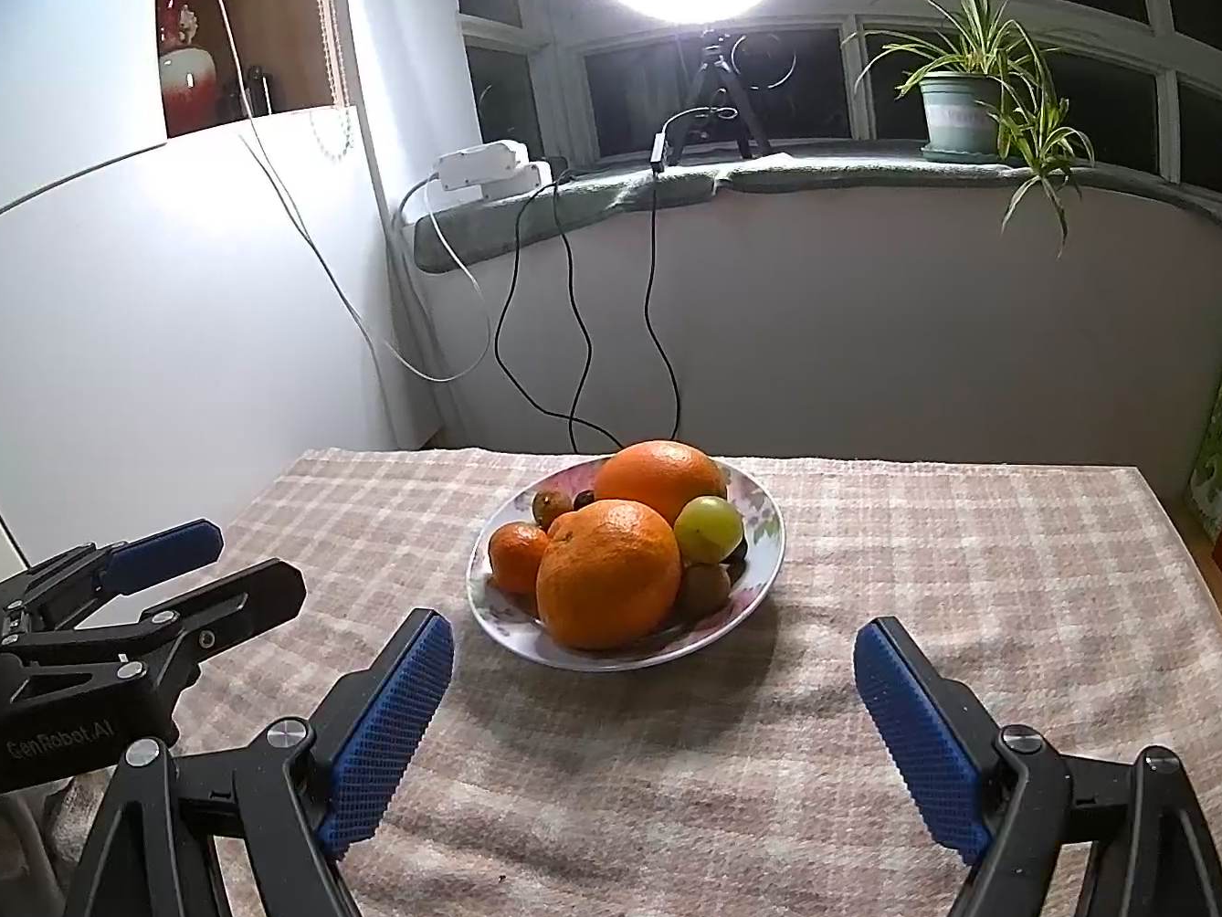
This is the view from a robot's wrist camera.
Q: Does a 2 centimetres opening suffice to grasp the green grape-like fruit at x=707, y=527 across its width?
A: no
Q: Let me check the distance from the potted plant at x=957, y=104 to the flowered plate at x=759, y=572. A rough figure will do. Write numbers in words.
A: fifty-nine centimetres
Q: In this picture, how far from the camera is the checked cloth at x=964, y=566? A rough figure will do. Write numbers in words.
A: twenty-nine centimetres
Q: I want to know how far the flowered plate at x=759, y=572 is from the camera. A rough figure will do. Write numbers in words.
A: twenty-eight centimetres
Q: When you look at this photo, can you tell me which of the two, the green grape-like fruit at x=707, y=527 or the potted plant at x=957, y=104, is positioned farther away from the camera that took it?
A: the potted plant
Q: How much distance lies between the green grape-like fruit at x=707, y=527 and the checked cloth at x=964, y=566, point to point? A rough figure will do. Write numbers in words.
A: sixteen centimetres
